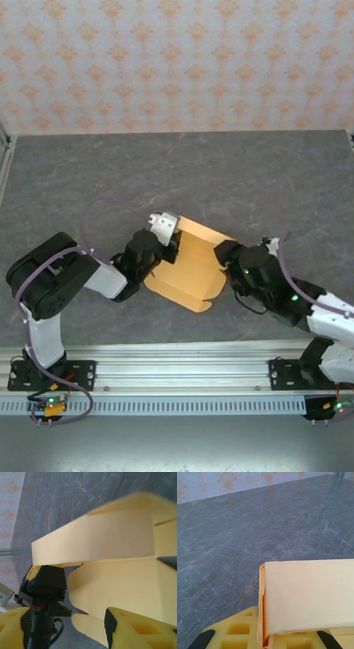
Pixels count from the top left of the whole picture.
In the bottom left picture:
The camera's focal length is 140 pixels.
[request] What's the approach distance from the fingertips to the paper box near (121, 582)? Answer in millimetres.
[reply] 108 millimetres
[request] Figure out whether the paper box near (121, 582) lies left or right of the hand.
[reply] right
